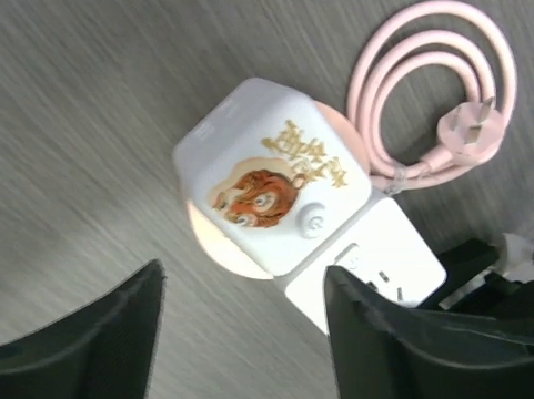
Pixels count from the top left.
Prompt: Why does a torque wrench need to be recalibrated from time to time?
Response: Its internal parts wear and shift with use, so its readings can drift from the true torque.

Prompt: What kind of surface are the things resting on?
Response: A grey, wood-grain surface

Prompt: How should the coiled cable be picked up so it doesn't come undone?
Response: Gently, by the whole bundle

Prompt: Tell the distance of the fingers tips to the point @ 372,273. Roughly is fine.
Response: approximately 65 millimetres

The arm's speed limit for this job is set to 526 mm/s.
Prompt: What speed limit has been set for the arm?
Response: The arm's speed limit is 526 mm/s.

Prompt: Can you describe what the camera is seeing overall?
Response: Seen from above, a white object with a cartoon face and gold lettering sits with a pale pink or peach rounded part showing beneath it. A white block with small slots is next to it, and a pink cord with a plug is coiled nearby. Dark gripper fingers reach in from the bottom, and some dark and pale items are partly visible at the right.

